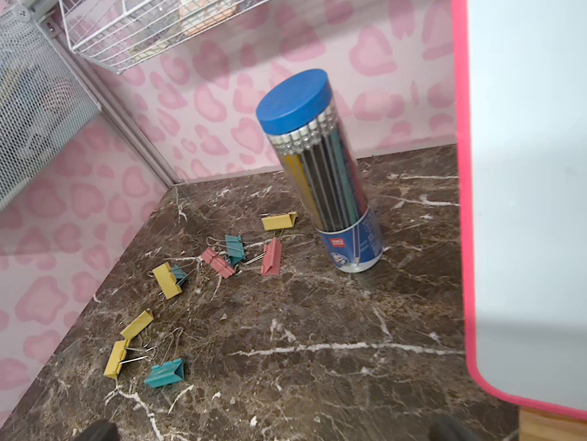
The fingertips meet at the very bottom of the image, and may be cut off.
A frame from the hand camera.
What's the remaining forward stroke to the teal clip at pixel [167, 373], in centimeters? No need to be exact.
25cm or so.
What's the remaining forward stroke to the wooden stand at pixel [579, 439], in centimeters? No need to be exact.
6cm or so.
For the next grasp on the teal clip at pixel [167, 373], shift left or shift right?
The answer is left.
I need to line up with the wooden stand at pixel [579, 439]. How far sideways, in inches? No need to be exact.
Best guess: 7in to the right.
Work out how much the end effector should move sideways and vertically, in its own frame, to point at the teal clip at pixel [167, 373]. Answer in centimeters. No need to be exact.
Shift 13cm to the left and 23cm down.
